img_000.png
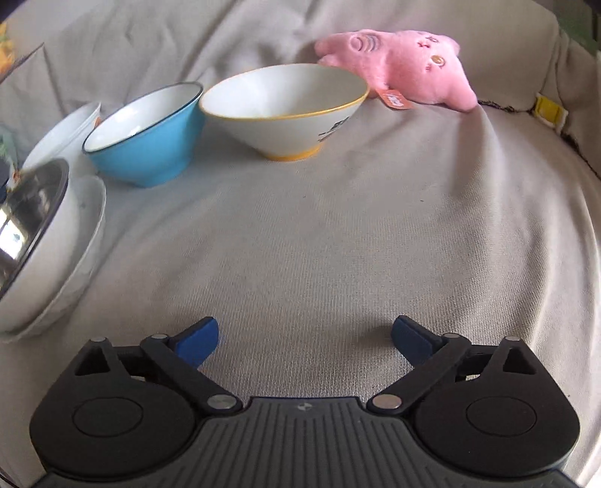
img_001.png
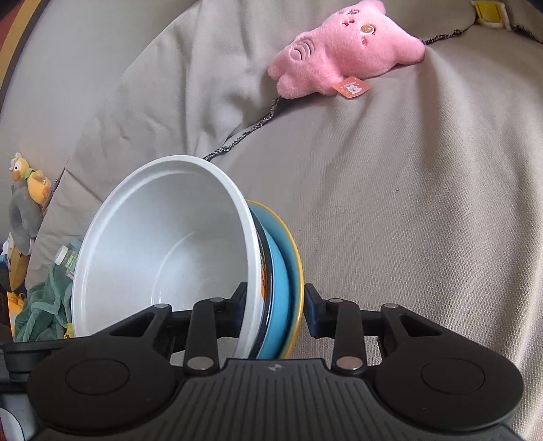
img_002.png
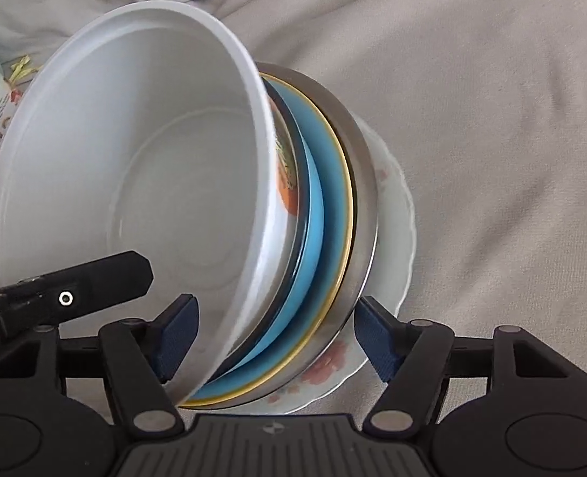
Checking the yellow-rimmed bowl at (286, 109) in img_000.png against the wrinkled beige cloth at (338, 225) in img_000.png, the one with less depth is the wrinkled beige cloth.
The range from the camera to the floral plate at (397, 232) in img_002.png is 0.186 m.
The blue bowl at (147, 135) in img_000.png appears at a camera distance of 0.190 m.
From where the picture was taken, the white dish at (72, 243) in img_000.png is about 0.176 m away.
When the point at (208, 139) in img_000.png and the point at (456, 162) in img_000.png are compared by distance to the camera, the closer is the point at (456, 162) in img_000.png.
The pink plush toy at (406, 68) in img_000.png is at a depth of 0.309 m.
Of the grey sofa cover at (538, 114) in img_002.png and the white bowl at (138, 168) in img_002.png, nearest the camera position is the white bowl.
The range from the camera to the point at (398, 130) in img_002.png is 0.239 m.
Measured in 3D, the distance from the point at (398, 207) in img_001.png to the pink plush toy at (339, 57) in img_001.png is 0.261 m.
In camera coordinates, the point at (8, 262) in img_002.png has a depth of 0.138 m.
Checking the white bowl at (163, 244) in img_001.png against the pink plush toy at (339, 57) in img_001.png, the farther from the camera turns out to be the pink plush toy.
